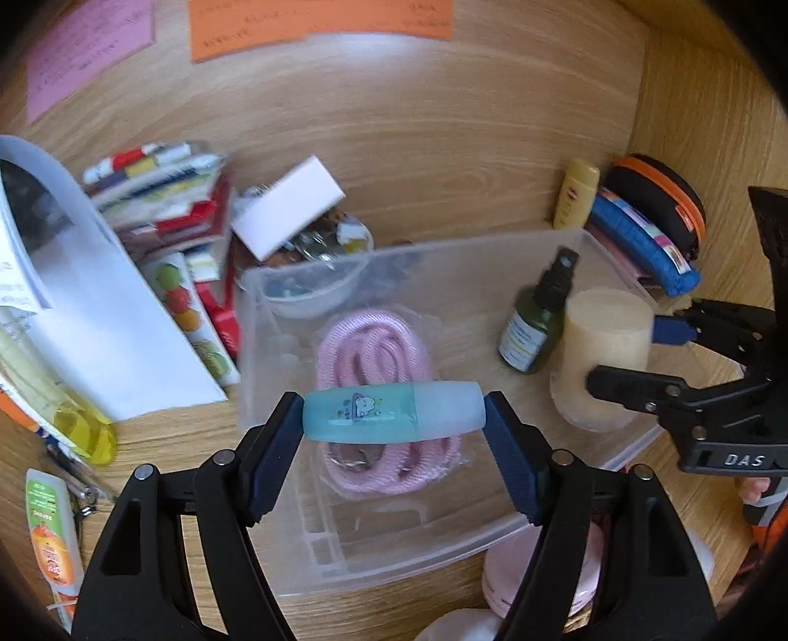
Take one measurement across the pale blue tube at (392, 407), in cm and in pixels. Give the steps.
Physical size ≈ 2.2 cm
Opposite edges: (391, 384), (395, 443)
Size in pixels = √((395 - 391)² + (443 - 384)²) = 59 px
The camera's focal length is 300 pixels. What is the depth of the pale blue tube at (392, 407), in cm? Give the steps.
Depth = focal length · physical size / size in pixels = 300 · 2.2 / 59 = 11.2 cm
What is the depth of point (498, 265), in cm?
21.0
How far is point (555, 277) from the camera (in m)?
0.15
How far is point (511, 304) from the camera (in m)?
0.25
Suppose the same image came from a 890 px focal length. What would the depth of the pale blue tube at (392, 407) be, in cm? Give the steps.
Depth = focal length · physical size / size in pixels = 890 · 2.2 / 59 = 33.2 cm
